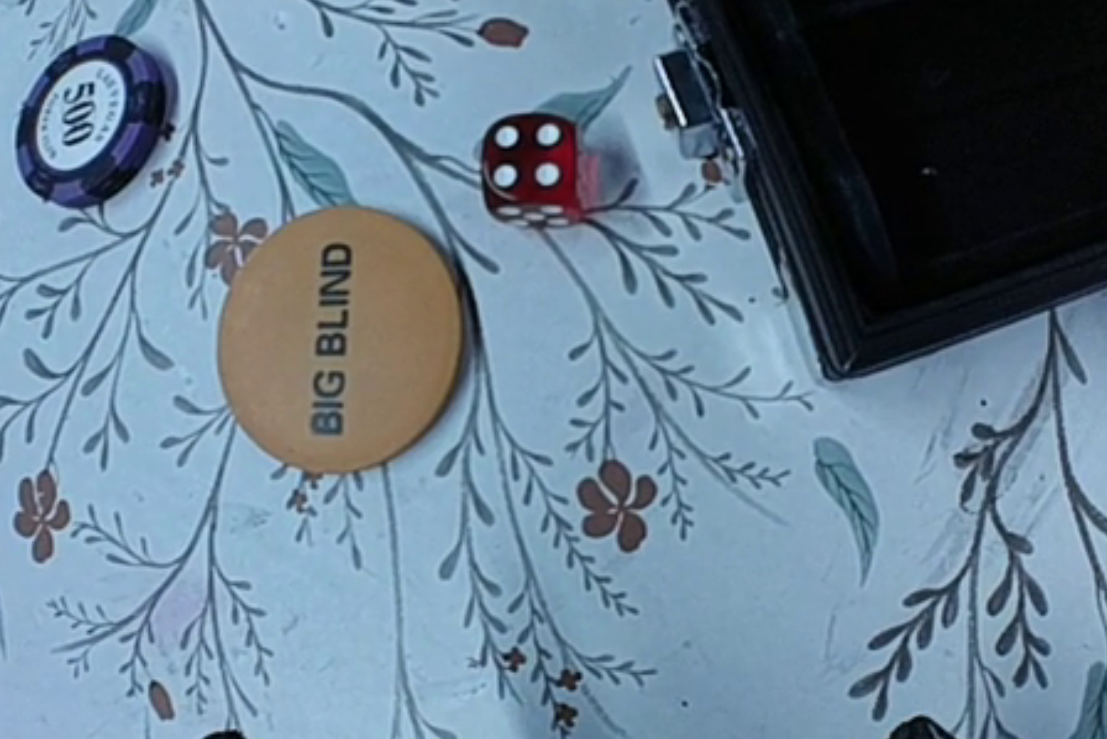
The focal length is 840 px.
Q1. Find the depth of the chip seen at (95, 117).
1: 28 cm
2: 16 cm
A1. 2

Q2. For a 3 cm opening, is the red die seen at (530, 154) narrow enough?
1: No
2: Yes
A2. 2

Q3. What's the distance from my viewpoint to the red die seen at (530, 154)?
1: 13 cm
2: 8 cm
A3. 1

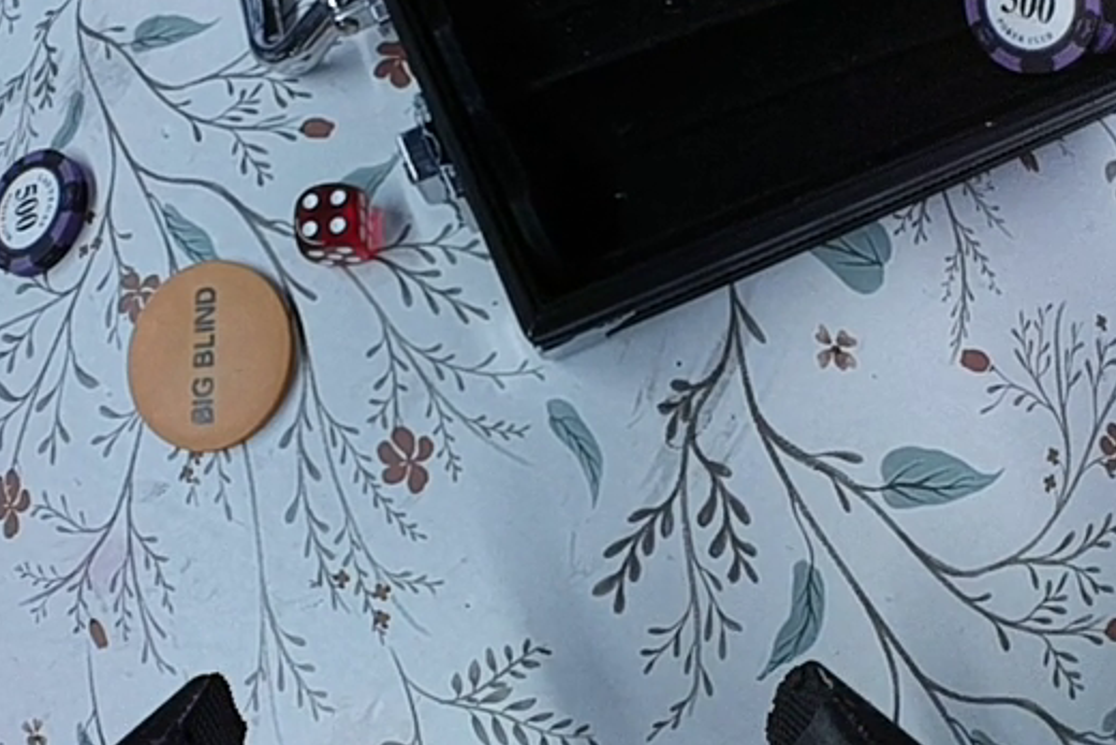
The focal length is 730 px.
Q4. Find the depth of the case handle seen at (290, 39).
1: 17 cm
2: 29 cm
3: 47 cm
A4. 1

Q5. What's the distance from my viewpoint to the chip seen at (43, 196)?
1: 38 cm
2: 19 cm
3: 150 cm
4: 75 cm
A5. 2

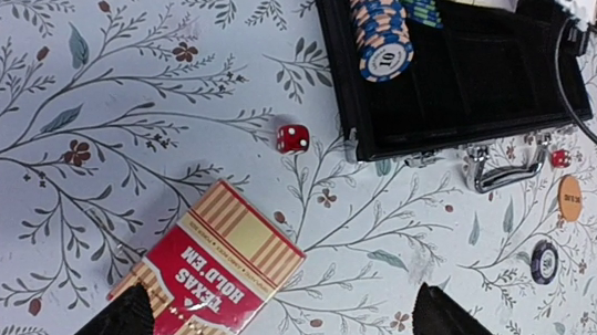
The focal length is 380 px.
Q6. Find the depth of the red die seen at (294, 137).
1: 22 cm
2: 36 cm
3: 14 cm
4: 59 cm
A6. 1

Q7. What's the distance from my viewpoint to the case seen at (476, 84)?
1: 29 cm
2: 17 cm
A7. 1

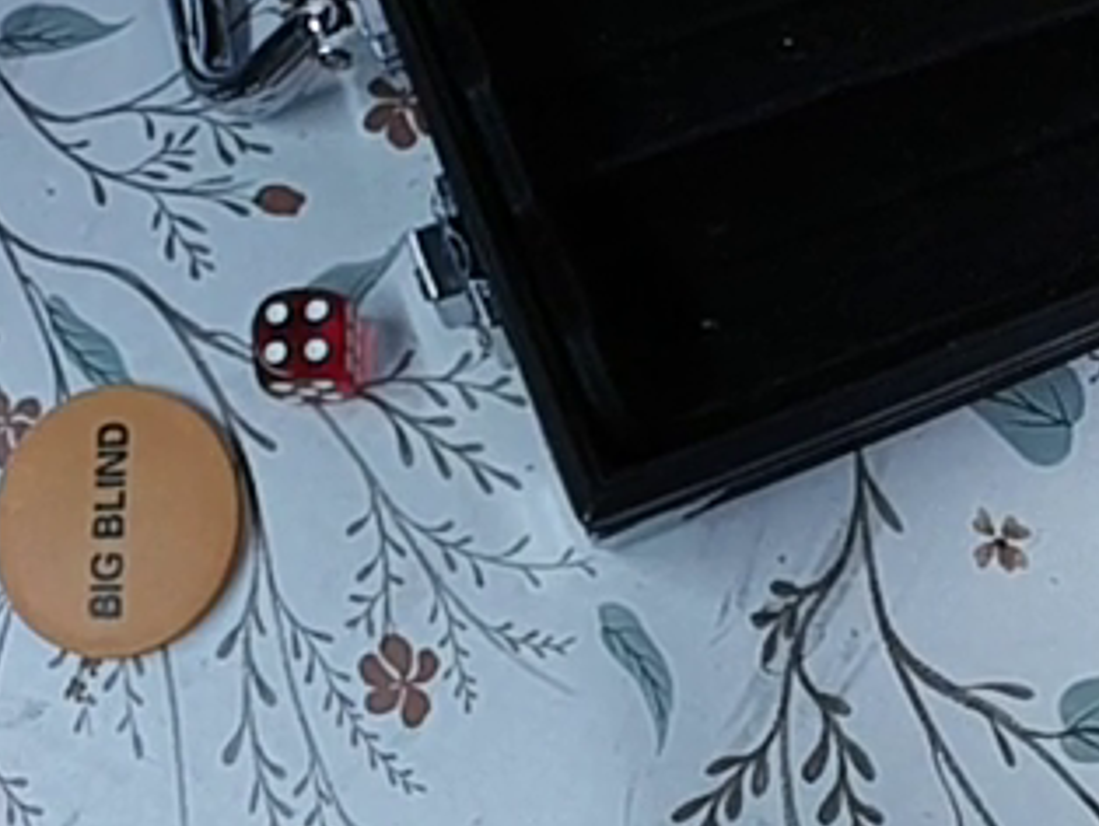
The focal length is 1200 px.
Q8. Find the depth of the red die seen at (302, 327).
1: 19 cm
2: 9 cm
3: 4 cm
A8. 1

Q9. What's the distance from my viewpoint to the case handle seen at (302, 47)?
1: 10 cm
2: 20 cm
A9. 2

